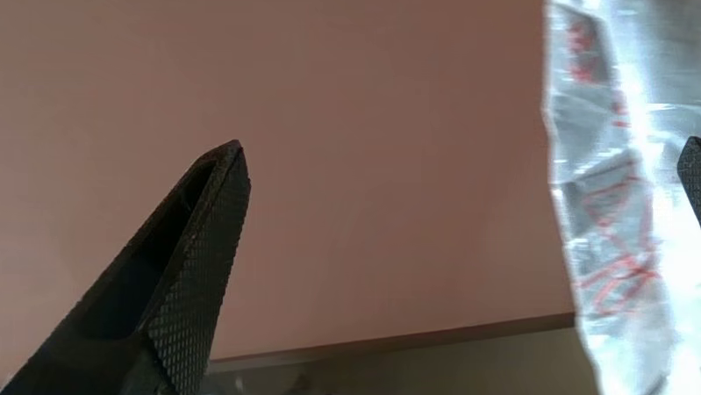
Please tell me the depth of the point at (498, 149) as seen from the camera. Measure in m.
Approx. 0.753 m

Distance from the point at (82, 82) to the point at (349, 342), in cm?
Approx. 52.1 cm

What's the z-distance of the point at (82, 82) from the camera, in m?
Approx. 0.792 m

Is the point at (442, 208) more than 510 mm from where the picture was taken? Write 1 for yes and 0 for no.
1

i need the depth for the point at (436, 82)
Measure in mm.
Approx. 739 mm

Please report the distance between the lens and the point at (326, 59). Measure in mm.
Approx. 750 mm

